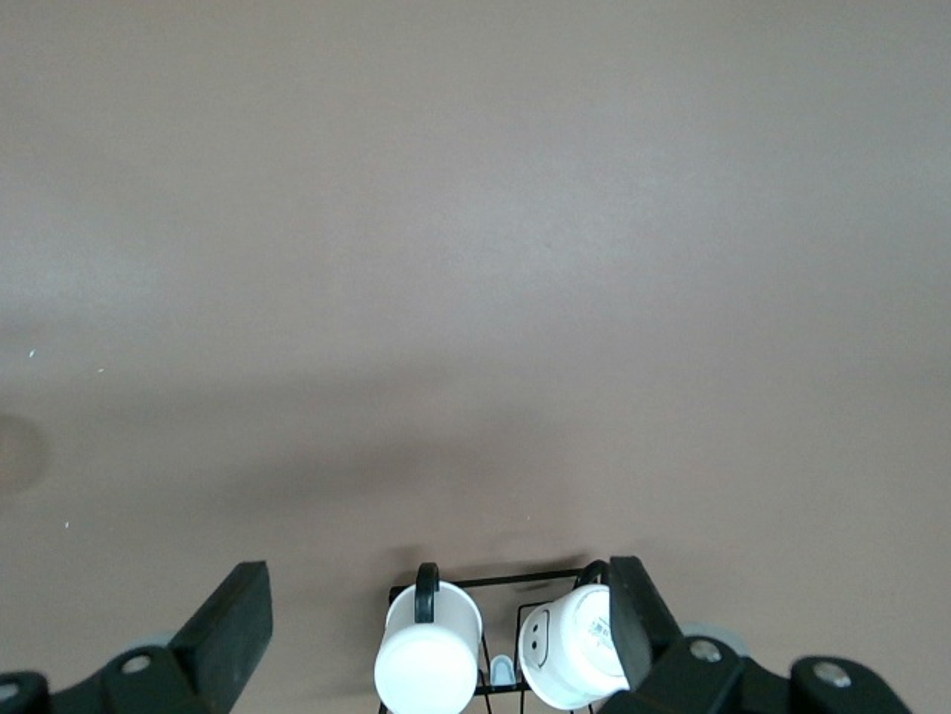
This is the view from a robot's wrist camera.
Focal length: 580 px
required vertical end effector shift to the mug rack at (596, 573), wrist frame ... Down by 19.8cm.
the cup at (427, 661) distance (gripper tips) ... 36.9cm.
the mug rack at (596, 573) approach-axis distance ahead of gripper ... 38.2cm.
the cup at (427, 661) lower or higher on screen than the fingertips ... Lower.
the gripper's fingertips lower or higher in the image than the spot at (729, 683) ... Higher.
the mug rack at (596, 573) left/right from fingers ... Right by 13.1cm.
